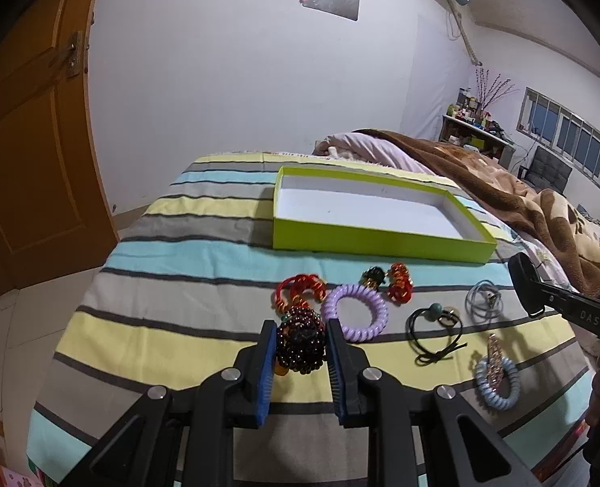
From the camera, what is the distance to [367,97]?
4.746 feet

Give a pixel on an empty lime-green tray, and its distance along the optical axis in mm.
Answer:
(379,241), 235 mm

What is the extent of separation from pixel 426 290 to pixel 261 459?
0.200 meters

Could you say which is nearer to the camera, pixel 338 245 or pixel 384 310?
pixel 384 310

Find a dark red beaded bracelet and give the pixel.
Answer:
(300, 343)

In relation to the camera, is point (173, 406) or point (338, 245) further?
point (338, 245)

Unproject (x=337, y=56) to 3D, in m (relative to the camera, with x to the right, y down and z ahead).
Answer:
(0.223, -1.142, 1.170)

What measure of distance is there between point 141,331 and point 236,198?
0.700ft

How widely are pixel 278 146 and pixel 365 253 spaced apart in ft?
4.213

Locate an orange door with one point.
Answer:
[34, 147]

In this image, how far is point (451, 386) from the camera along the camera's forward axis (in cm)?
13.4

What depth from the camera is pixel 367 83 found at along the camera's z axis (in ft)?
4.504

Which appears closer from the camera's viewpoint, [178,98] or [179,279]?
[179,279]

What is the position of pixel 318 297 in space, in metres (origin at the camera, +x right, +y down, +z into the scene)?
(0.015, 0.043, 0.194)

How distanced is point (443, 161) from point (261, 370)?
0.828 m

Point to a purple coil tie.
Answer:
[355, 312]

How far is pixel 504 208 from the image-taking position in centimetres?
57.9

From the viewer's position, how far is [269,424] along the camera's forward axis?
11.2 centimetres

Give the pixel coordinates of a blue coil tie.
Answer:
(498, 382)

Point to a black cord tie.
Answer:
[436, 336]

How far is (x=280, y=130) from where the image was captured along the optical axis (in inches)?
51.99

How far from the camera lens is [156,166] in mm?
1075

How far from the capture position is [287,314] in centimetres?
12.8
